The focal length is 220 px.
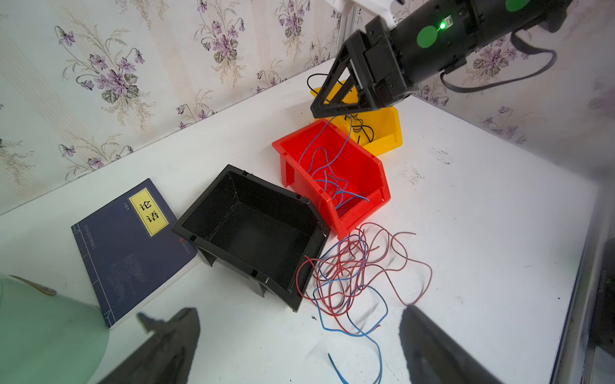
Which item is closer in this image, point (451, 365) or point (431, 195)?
point (451, 365)

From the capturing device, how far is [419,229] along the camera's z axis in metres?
0.387

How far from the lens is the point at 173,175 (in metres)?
0.422

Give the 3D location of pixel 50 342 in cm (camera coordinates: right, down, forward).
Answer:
(-24.4, 13.3, 20.3)

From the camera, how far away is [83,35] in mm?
345

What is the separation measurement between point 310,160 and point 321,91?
21.0 centimetres

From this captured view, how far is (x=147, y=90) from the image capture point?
44.5 centimetres

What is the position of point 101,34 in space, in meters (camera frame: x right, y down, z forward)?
(-0.345, -0.248, 0.359)

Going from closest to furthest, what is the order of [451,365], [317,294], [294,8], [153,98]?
[451,365] < [317,294] < [153,98] < [294,8]

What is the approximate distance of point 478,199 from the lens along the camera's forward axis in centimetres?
43.2

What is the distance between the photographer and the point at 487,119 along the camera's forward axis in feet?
2.039

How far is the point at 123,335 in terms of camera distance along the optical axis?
0.272 m

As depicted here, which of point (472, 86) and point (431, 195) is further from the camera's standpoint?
point (472, 86)

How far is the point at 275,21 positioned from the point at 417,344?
2.241ft

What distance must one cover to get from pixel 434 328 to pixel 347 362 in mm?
246

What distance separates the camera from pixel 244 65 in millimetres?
570

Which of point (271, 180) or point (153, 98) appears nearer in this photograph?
point (271, 180)

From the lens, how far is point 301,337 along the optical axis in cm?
28.5

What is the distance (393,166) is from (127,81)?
0.549 metres

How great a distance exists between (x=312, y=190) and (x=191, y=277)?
0.212 metres

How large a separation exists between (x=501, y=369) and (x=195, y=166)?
0.548 m

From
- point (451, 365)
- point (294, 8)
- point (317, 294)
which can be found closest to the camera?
point (451, 365)

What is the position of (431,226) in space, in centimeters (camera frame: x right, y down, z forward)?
(21.3, 5.5, 39.2)
